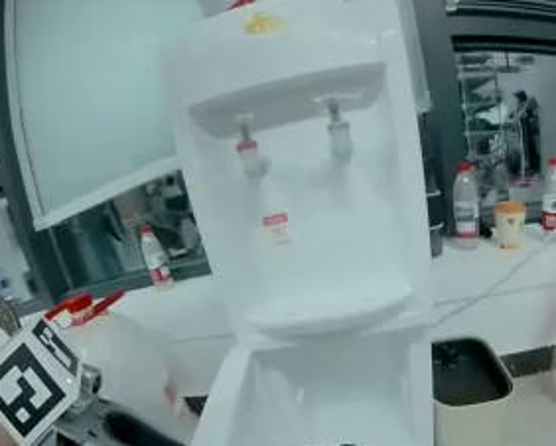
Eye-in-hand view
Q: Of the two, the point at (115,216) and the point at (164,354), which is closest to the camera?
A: the point at (164,354)
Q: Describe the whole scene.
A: A white water dispenser with two taps stands in front of a white ledge and dark-framed windows. Plastic bottles and a cup sit on the ledge, and an open bin is on the right. At the lower left are a large clear jug with a red handle and part of a gripper with a black and white marker.
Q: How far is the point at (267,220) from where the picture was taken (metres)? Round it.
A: 0.42m
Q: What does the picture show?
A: It shows a white water dispenser by a window ledge with some bottles, seen from a gripper's camera.
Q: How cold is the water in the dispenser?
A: The photo can't show the water's temperature.
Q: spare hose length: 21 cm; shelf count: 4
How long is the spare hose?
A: 21 cm
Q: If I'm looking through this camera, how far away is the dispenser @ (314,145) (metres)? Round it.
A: 0.39m
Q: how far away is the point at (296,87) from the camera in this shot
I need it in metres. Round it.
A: 0.37m
